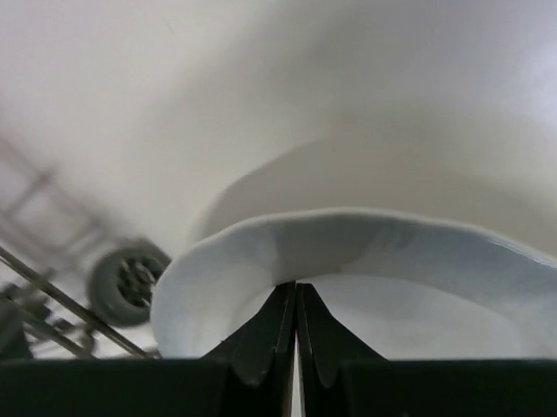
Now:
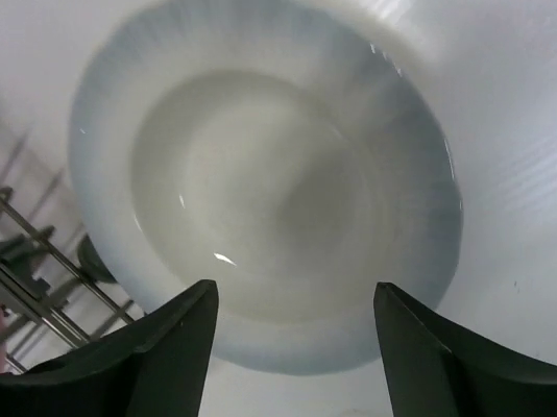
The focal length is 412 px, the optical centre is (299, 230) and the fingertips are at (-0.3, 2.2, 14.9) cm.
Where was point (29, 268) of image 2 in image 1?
[28, 349]
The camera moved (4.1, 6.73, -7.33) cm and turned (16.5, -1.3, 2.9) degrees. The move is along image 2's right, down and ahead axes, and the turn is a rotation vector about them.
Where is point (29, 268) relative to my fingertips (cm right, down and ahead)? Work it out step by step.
Same point in image 1: (28, 349)
Lens distortion: small
Corrected for the turn = (28, 349) rotated by (-16.5, 1.3, -2.9) degrees = (14, 506)
Disparity in y = 506 - 268 = 238 px
Pixels from centre = 506 - 230 = 276 px
Depth = (focal length * move down - pixels from centre * move ahead) / disparity = (412 * 6.73 - 276 * (-7.33)) / 238 = (2772.76 - (-2023.08)) / 238 = 4795.84 / 238 = 20.2 cm
Right of the camera = (x - centre x) * depth / focal length = (29 - 299) * 20.2 / 412 = -13.2 cm
Down from the camera = (y - centre y) * depth / focal length = (268 - 230) * 20.2 / 412 = 1.9 cm
From the fingertips = (right, down, depth) - fingertips = (-13.2, 1.9, 20.2) - (-0.3, 2.2, 14.9) = (-12.9, -0.3, 5.3) cm
Between the fingers? no
